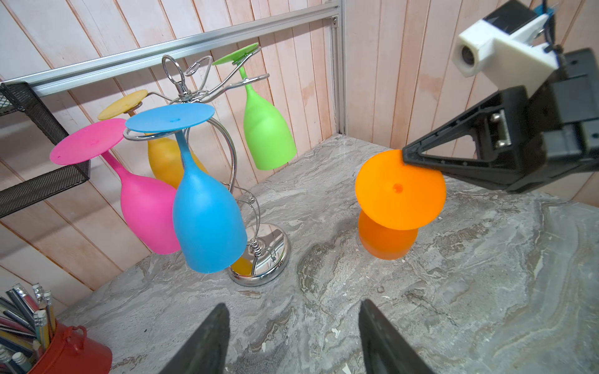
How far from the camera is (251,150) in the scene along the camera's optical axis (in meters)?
0.373

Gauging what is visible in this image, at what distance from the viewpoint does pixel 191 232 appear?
229 millimetres

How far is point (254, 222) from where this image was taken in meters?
0.555

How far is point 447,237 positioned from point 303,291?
30.5 centimetres

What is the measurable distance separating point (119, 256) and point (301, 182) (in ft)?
1.652

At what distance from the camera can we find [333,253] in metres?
0.442

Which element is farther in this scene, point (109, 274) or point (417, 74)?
point (417, 74)

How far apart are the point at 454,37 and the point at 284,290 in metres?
0.673

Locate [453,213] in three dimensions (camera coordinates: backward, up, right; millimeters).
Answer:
(-461, -43, 353)

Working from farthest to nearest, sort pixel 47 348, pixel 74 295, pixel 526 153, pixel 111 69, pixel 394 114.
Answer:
pixel 394 114, pixel 74 295, pixel 111 69, pixel 47 348, pixel 526 153

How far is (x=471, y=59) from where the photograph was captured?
0.653ft

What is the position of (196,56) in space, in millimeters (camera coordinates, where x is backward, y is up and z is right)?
(-488, 298, -225)

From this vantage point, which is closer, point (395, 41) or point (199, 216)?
point (199, 216)

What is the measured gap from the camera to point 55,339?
0.291 meters

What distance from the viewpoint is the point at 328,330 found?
33.9 centimetres

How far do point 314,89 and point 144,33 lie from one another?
493mm

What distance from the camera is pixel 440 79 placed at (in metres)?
0.564
